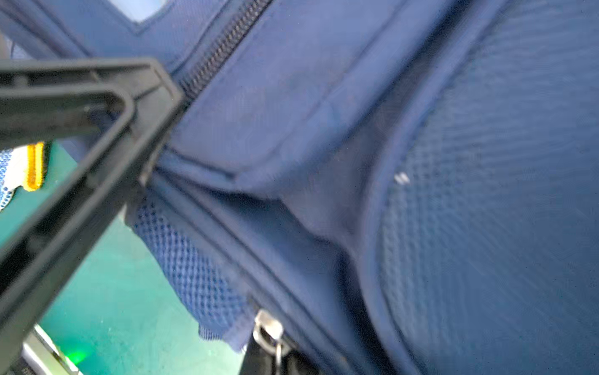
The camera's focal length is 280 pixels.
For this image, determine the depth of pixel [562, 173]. 2.4 inches.
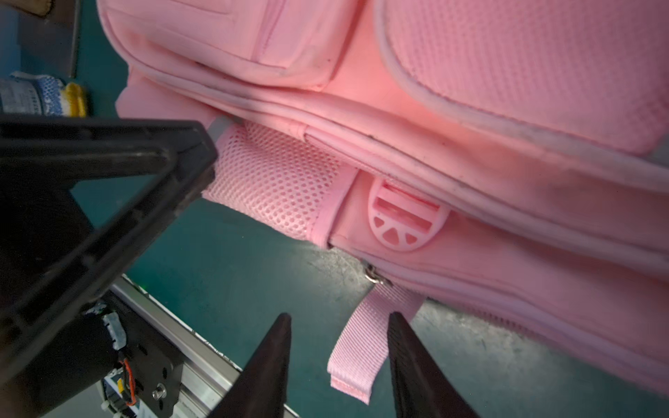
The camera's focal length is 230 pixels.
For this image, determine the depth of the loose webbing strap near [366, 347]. 4.8 inches.
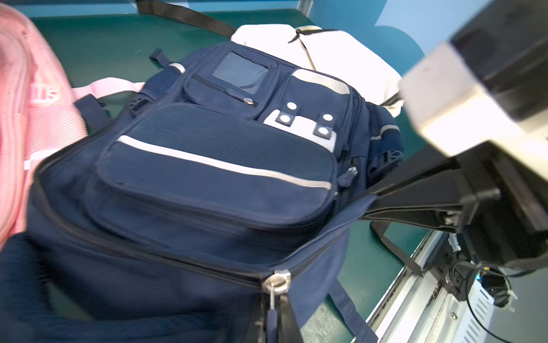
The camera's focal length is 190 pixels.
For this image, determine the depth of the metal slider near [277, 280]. 3.6 inches.
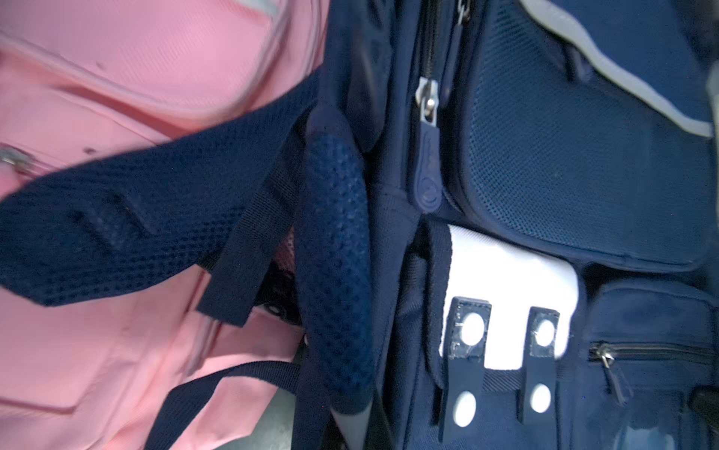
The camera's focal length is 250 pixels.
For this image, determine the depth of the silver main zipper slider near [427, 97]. 3.4 inches.
